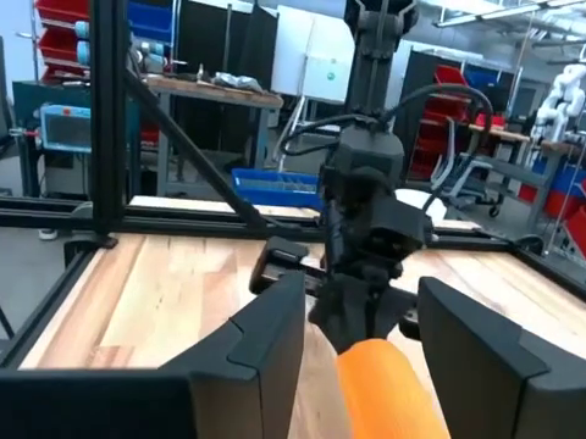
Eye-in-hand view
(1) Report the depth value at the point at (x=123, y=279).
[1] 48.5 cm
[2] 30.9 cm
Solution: [1]
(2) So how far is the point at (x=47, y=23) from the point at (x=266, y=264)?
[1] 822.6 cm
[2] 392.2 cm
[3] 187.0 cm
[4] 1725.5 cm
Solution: [2]
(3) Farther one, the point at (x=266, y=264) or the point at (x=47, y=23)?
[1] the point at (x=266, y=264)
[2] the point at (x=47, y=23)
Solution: [2]
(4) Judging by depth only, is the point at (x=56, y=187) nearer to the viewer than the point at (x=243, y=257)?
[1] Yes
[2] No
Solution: [2]
